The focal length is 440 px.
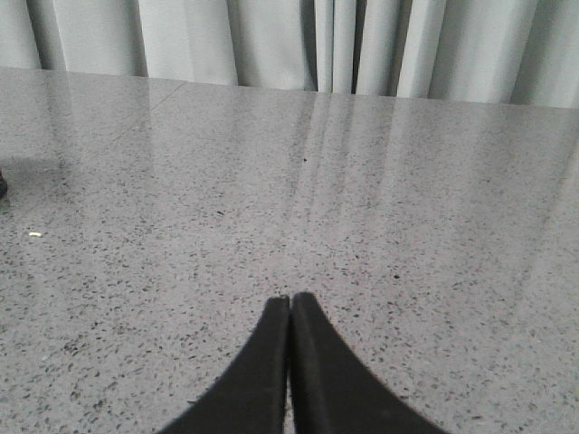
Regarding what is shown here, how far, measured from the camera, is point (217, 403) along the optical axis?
68 mm

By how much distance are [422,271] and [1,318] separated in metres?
0.222

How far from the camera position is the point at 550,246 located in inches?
11.64

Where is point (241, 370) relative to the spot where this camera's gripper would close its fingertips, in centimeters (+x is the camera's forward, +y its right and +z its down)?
(-3.9, -1.0, -0.3)

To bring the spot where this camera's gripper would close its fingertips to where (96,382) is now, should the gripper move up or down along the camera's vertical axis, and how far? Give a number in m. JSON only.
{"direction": "down", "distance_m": 0.041}

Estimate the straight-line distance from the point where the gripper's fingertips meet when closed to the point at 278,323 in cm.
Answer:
2.3

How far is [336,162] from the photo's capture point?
0.403 meters

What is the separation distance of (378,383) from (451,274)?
0.673 ft

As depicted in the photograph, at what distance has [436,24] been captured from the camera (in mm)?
583

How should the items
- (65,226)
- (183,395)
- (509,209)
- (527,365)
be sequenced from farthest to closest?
(509,209), (65,226), (527,365), (183,395)

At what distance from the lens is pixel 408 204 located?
0.337 m

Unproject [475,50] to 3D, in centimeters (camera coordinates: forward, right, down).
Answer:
(59.6, 24.4, -21.0)

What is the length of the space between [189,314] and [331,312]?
0.236 feet

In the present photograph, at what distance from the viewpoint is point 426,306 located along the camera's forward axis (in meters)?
0.236

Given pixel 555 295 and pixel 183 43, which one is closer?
pixel 555 295

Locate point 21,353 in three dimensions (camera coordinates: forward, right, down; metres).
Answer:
(0.195, -0.119, 0.064)

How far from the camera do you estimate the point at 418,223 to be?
12.33 inches

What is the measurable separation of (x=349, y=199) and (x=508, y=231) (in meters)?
0.113

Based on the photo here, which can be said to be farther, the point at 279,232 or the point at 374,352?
the point at 279,232

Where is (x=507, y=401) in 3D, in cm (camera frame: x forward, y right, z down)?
(18.7, 9.0, 8.1)

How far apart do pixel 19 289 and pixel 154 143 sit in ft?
0.702

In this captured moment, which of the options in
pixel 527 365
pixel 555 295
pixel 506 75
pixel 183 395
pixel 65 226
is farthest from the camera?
pixel 506 75

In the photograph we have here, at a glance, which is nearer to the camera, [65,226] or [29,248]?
[29,248]

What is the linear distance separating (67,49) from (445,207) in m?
0.558

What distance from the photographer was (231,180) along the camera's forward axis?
35.9 centimetres

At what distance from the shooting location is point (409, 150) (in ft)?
1.438

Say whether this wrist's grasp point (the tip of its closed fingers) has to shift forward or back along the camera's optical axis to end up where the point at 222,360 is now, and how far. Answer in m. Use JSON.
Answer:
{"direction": "forward", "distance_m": 0.081}
